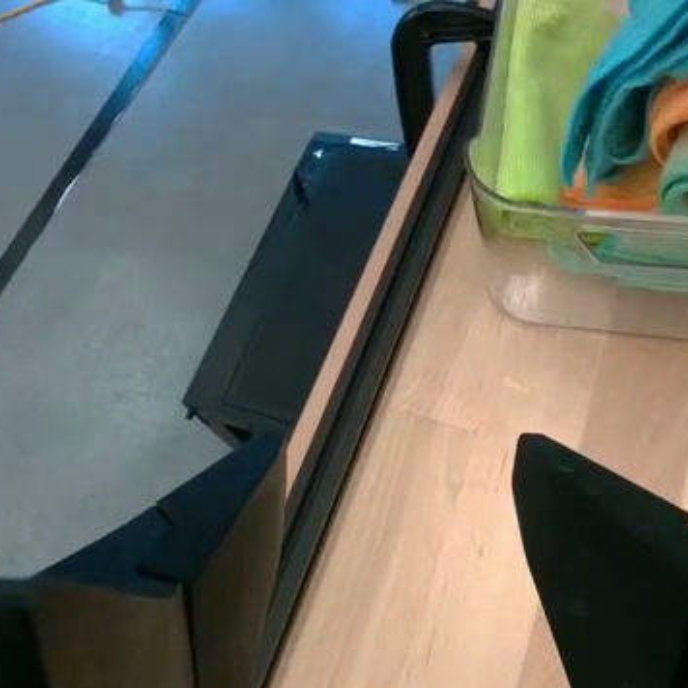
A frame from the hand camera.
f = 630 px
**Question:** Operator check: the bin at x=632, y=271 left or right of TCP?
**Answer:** Going by the photo, right.

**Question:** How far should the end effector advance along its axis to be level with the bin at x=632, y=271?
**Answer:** 0.196 m in the pointing direction.

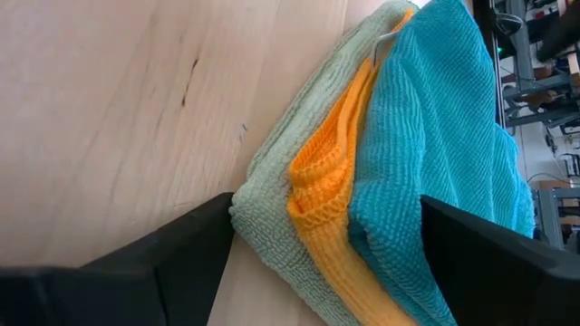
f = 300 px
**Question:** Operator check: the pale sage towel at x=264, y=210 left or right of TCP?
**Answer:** Going by the photo, left.

